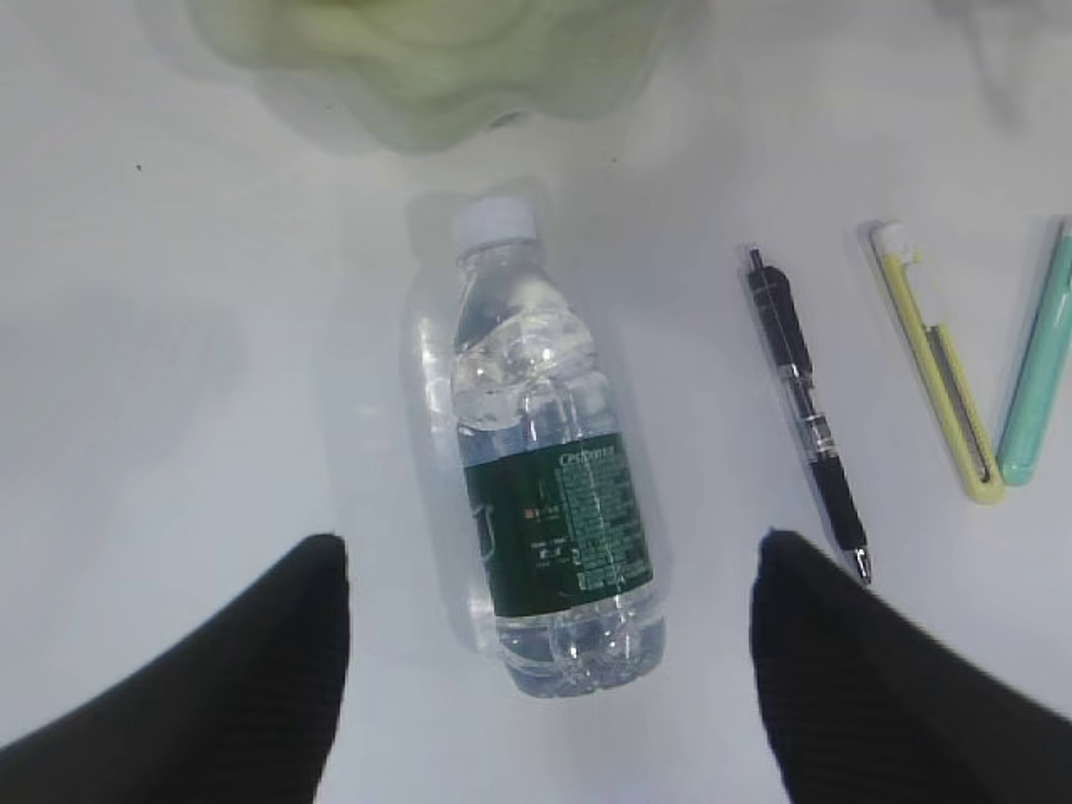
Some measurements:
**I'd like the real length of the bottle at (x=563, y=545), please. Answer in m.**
0.18

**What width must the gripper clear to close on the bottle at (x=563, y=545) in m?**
0.06

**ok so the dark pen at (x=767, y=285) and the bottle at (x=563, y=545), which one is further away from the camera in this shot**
dark pen

